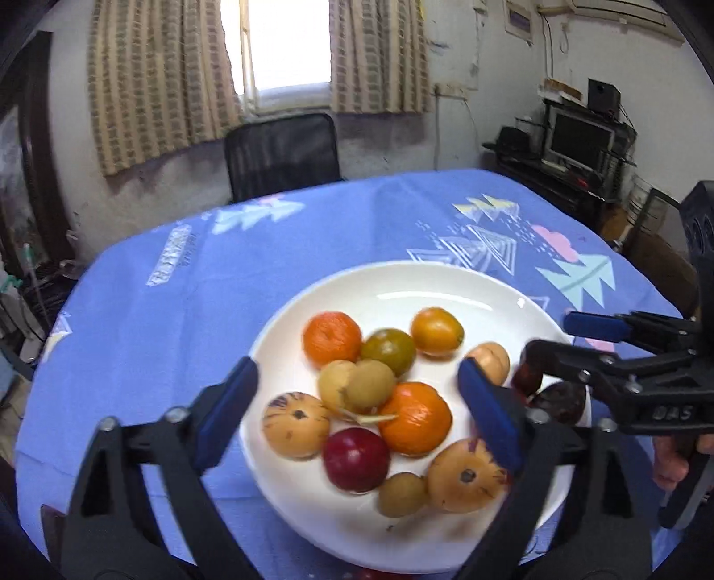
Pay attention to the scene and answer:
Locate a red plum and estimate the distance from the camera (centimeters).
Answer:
(355,458), 11.9 centimeters

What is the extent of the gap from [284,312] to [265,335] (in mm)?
27

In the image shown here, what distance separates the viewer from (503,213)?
39.9 cm

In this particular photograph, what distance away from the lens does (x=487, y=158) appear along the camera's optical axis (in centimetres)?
137.4

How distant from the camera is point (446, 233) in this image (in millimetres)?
366

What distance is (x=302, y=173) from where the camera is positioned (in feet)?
3.181

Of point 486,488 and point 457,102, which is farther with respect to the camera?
point 457,102

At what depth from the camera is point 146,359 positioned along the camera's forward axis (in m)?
0.208

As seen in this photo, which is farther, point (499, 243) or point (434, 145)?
point (434, 145)

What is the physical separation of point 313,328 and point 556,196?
1.258 meters

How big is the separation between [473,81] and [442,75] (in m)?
0.206

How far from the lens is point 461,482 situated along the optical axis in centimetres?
10.6

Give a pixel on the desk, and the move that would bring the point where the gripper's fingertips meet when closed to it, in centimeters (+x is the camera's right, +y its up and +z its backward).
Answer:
(178, 312), offset (-20.0, 0.2, -13.0)

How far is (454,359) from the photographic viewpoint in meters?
0.207

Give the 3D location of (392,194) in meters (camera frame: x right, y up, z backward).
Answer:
(0.064, 0.157, -0.462)

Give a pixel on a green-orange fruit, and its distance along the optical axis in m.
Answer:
[388,350], 0.178 m

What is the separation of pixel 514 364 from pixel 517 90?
1757 mm

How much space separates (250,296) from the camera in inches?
11.10

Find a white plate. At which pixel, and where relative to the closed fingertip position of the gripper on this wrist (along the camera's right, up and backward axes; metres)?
(402, 285), offset (0.044, 0.033, -0.128)

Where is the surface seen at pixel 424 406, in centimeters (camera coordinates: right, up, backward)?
(3.7, -6.7, -13.5)

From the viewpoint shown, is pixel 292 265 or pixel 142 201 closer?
pixel 292 265
